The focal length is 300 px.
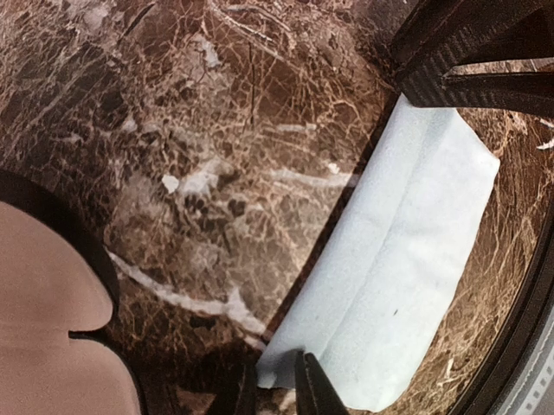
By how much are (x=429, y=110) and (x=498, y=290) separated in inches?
3.94

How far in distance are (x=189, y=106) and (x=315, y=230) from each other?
6.0 centimetres

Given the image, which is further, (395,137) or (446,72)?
(395,137)

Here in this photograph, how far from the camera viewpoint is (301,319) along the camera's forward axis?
9.7 cm

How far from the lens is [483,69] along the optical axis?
0.12m

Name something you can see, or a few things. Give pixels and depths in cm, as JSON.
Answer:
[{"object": "open case", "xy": [43, 294], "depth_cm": 6.8}]

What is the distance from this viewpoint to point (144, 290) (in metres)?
0.09

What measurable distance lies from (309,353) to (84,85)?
123 millimetres

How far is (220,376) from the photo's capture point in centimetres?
9.3

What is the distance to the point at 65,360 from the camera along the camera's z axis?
71mm

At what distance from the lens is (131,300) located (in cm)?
8.8

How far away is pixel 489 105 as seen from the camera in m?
0.08

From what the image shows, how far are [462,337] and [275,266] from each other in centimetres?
10.4

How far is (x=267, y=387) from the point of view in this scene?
0.10 meters

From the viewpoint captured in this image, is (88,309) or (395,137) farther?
(395,137)

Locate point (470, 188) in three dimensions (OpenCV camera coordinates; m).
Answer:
(0.091, -0.009, 0.114)

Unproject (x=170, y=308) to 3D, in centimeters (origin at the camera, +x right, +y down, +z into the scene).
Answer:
(-3.2, 3.3, 9.0)

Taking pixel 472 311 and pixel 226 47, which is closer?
pixel 226 47
